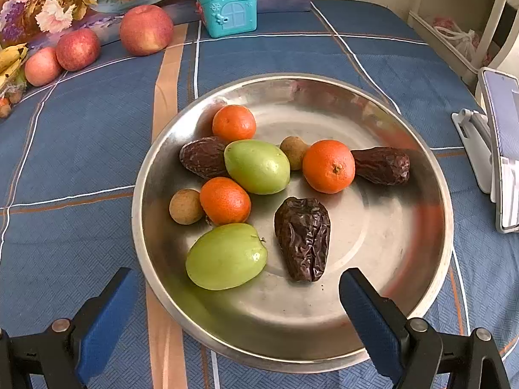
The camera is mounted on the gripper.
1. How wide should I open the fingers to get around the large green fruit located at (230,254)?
4.8 cm
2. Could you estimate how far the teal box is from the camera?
27.3 cm
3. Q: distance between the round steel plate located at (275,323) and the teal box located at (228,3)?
35.7 cm
